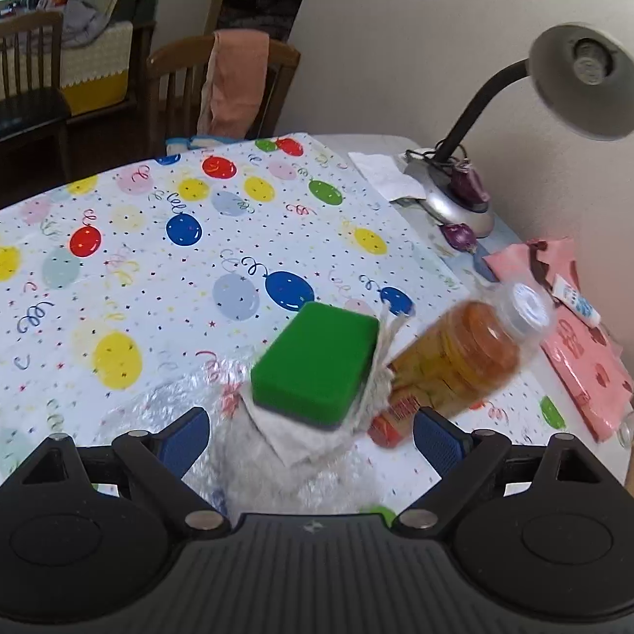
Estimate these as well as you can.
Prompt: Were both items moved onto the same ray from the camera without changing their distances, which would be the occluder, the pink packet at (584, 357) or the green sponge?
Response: the green sponge

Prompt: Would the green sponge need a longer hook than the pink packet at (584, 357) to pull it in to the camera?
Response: no

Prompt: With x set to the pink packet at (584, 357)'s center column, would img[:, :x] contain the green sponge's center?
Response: yes

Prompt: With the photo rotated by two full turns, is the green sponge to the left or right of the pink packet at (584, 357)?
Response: left

